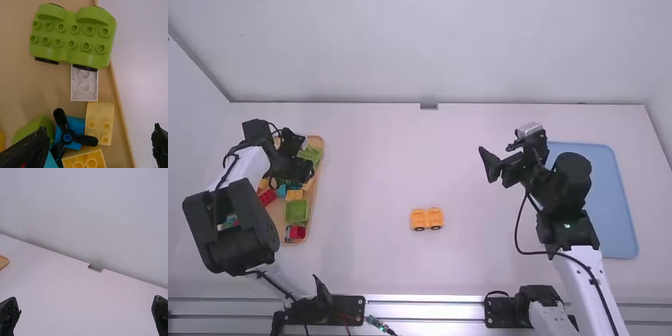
pointing line of jaws within 30 mm of the black propeller @ [67, 137]
Return JSON. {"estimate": false}
Still short of the white brick @ [84, 85] after the jaws advance 100 mm straight ahead? Return JSON. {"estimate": false}
Work out how far left or right the white brick @ [84, 85] is from the claw. In mm, please. Return JSON. Use signs: + is right. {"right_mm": -18}
